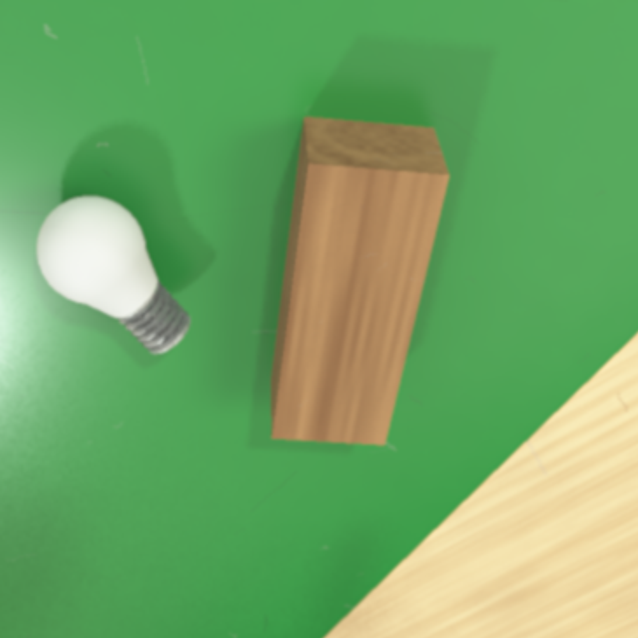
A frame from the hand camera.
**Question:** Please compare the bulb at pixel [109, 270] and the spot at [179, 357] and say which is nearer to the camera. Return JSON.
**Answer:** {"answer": "bulb at pixel [109, 270]"}

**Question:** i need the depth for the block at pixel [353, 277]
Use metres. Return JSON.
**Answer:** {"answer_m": 0.218}

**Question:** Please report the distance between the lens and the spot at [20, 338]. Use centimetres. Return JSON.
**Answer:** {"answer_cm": 25.1}

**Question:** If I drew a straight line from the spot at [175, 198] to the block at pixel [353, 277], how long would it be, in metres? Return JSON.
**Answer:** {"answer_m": 0.047}

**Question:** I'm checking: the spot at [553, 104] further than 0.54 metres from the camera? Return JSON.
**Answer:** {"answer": false}

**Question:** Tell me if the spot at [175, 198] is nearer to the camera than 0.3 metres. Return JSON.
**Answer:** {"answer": true}

